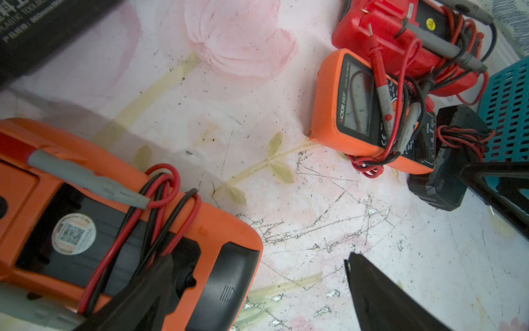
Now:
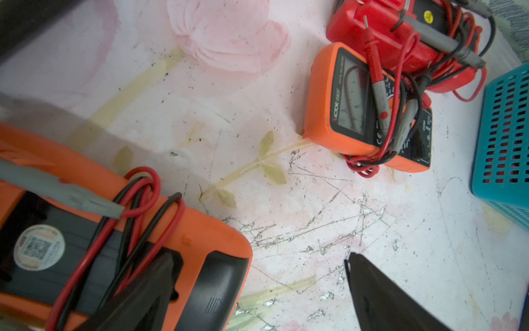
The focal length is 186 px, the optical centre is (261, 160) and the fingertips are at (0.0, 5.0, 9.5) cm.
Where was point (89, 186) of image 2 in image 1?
[118, 179]
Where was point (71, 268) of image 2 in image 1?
[101, 254]
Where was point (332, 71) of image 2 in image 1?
[338, 75]
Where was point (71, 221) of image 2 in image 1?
[102, 211]
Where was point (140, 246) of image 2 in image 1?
[162, 236]
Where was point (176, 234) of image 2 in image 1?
[194, 226]
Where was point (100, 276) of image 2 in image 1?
[127, 262]
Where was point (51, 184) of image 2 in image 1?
[87, 176]
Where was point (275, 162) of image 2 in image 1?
[283, 162]
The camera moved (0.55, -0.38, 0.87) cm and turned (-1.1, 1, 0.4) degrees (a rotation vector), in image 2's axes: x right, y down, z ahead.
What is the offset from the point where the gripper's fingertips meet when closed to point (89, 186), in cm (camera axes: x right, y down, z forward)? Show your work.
Match in image 1: (118, 179)
Lens distortion: small
With the camera's turn undone = (118, 179) rotated by (1.1, -1, -0.4) degrees = (113, 177)
Parallax in x = 113 − 89 = 24 px
Pixels from centre = 113 − 261 = -148 px
Depth = (focal length × move right − pixels from centre × move ahead) ÷ parallax = (186 × 0.55 − (-148) × 0.87) ÷ 24 = (102.3 − (-128.76)) ÷ 24 = 231.06 ÷ 24 = 9.6 cm
Right of the camera = (x − centre x) × depth ÷ focal length = (89 − 261) × 9.6 ÷ 186 = -8.9 cm
Down from the camera = (y − centre y) × depth ÷ focal length = (186 − 160) × 9.6 ÷ 186 = 1.3 cm
From the fingertips = (right, down, depth) − fingertips = (-8.9, 1.3, 9.6) − (0.0, 5.0, 9.5) = (-8.9, -3.7, 0.1) cm
If I closed now, would that point be between the fingertips? no
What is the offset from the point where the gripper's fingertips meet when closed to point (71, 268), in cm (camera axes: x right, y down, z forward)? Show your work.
Match in image 1: (101, 254)
Lens distortion: small
With the camera's turn undone = (101, 254) rotated by (1.1, -1, -0.4) degrees = (98, 252)
Parallax in x = 98 − 71 = 27 px
Pixels from centre = 98 − 261 = -163 px
Depth = (focal length × move right − pixels from centre × move ahead) ÷ parallax = (186 × 0.55 − (-163) × 0.87) ÷ 27 = (102.3 − (-141.81)) ÷ 27 = 244.11 ÷ 27 = 9.0 cm
Right of the camera ≈ -9.3 cm
Down from the camera ≈ 4.9 cm
From the fingertips = (right, down, depth) − fingertips = (-9.3, 4.9, 9.0) − (0.0, 5.0, 9.5) = (-9.3, -0.1, -0.5) cm
If I closed now, would that point be between the fingertips? no
